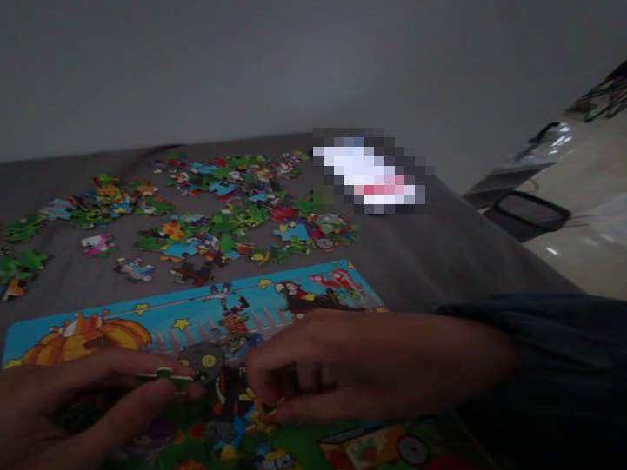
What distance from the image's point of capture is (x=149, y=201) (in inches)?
11.18

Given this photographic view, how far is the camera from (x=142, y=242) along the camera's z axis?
0.242m

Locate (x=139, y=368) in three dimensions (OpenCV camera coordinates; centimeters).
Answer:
(-8.0, 8.3, 10.6)

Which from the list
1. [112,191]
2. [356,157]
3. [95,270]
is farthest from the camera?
[356,157]

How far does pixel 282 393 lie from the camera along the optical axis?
15.8cm

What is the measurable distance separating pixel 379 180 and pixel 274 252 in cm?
19.7

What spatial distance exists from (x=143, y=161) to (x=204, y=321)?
0.923 feet

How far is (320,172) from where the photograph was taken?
0.414 meters

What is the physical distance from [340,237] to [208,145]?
0.248 m

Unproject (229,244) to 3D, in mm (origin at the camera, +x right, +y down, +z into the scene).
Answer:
(-83, 12, 268)

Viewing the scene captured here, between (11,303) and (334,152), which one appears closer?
(11,303)

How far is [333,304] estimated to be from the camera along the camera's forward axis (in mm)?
248

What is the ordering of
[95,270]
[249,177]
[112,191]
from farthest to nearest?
[249,177] > [112,191] > [95,270]

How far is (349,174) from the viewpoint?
0.405 metres

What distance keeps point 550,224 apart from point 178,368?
142.2 cm

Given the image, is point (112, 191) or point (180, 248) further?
point (112, 191)

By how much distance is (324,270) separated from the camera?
27.5 cm

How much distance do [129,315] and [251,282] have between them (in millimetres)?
110

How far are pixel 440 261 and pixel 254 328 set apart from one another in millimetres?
212

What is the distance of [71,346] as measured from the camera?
0.154m

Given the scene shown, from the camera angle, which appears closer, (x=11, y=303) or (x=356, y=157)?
(x=11, y=303)

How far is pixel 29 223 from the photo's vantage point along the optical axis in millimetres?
215

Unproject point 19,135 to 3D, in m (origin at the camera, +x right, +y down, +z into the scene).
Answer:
(-0.413, -0.197, 0.335)
